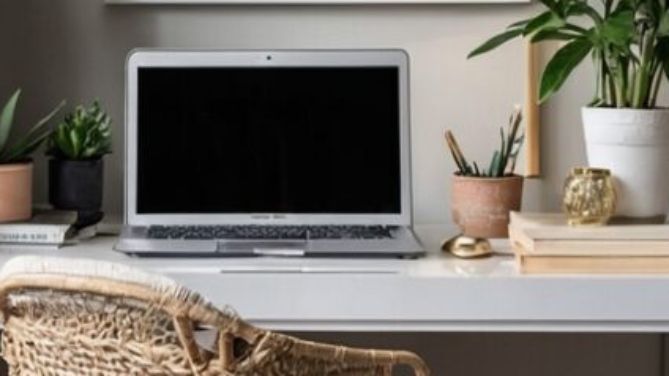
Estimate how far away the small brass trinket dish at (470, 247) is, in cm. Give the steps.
Edges: (442, 244), (493, 253)
True span ≈ 8.6 cm
Apparent span = √((493 - 442)² + (253 - 244)²) = 52 px
Focal length ≈ 1600 px
Distance from the camera = focal length × true span / apparent span = 1600 × 8.6 / 52 = 264.6 cm
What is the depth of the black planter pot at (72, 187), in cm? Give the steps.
Edges: (79, 159), (80, 227)
True span ≈ 12.2 cm
Apparent span = √((80 - 79)² + (227 - 159)²) = 68 px
Distance from the camera = focal length × true span / apparent span = 1600 × 12.2 / 68 = 287.1 cm
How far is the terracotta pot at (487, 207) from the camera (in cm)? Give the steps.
Edges: (451, 206), (521, 206)
True span ≈ 12.2 cm
Apparent span = 521 - 451 = 70 px
Distance from the camera = focal length × true span / apparent span = 1600 × 12.2 / 70 = 278.9 cm
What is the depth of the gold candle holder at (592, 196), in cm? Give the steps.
Edges: (588, 166), (588, 226)
True span ≈ 9.6 cm
Apparent span = 226 - 166 = 60 px
Distance from the camera = focal length × true span / apparent span = 1600 × 9.6 / 60 = 256.0 cm
